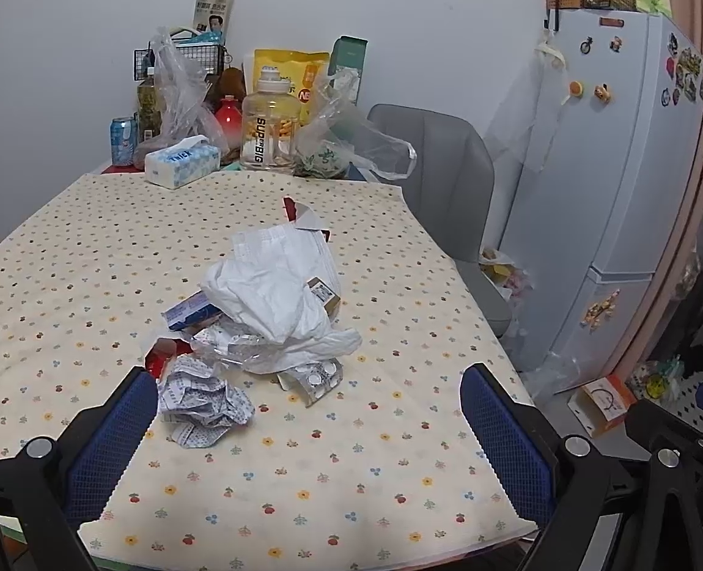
The blister pack at pixel column 316, row 379 appears at a camera distance of 29.0 centimetres.
The direct distance between the large jug at pixel column 271, row 129 and the white plastic bag at pixel column 277, row 282 works out to 50.1 centimetres.
From the camera, the tissue pack at pixel column 182, row 169 is more distant than the white plastic bag at pixel column 277, row 282 by 33.6 centimetres.
Point column 58, row 362 sits 25.7 centimetres from the camera.
The estimated depth of the table at pixel column 368, row 496 from the camera is 23.2 centimetres.
The depth gap between the crumpled foil wrapper at pixel column 203, row 410 and the farther large jug at pixel column 271, row 129 is 45.8 centimetres.
From the viewpoint of this photo, point column 163, row 326 is 33.4 centimetres away.
The table at pixel column 368, row 496 lies at a distance from the blister pack at pixel column 316, row 379 of about 10.1 centimetres.
